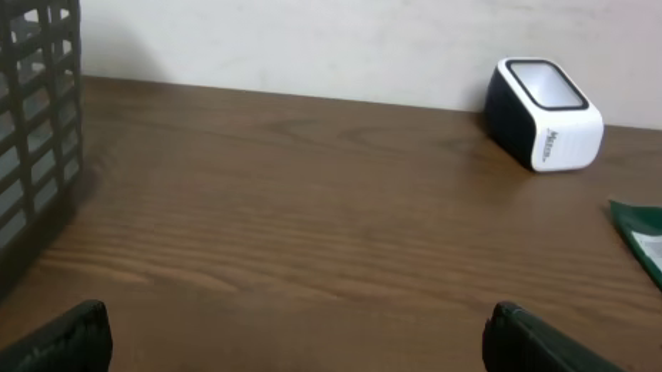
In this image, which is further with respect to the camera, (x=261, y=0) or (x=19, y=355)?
(x=261, y=0)

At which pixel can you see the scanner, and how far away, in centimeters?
[544,114], 48.6 centimeters

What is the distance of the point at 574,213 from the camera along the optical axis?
45.7 cm

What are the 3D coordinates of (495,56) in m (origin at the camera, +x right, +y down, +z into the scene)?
(0.206, -0.164, 0.593)

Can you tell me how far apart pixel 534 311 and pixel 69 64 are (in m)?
0.36

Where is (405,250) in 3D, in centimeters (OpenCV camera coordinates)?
(5.9, 5.1, 38.0)

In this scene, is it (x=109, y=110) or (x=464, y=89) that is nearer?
(x=109, y=110)

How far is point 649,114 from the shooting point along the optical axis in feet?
2.12

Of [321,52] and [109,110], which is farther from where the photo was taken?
[321,52]

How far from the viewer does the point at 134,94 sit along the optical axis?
1.830ft

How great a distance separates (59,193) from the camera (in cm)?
31.3

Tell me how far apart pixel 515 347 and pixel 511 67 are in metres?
0.50

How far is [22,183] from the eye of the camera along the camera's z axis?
26.2 cm

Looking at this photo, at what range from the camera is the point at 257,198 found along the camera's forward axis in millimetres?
411

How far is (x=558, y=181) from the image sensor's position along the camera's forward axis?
503 mm

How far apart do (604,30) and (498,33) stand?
127 mm

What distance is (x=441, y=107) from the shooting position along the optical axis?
2.070 feet

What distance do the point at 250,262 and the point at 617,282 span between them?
285 millimetres
